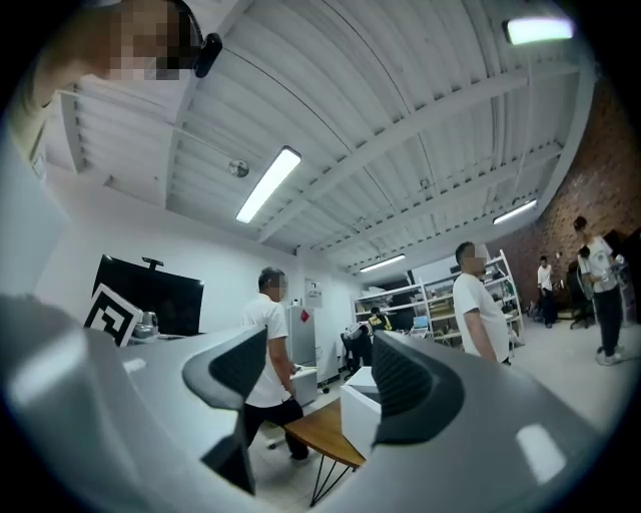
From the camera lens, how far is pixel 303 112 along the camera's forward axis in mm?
1373

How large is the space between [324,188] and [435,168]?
198.5cm

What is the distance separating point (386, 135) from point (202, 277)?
11.897 feet

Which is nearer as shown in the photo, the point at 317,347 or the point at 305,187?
the point at 305,187

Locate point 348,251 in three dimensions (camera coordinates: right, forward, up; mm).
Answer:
(788, 4315, 36)

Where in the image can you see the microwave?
(364, 402)

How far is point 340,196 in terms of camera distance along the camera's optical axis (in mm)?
2609

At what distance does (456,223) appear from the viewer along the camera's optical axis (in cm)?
322.6

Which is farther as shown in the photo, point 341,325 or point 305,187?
point 341,325

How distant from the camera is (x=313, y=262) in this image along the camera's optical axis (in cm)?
423.0

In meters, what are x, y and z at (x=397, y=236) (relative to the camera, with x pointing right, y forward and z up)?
(2.039, 3.776, 0.435)

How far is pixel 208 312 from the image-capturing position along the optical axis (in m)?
2.192

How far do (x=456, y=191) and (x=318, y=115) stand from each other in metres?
2.932

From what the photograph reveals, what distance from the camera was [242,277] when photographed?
2.907 metres

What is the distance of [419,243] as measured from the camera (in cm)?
433.0

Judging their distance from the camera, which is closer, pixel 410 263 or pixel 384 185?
pixel 384 185

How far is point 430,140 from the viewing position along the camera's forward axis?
1.633 meters

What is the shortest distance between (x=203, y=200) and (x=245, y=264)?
4.966ft
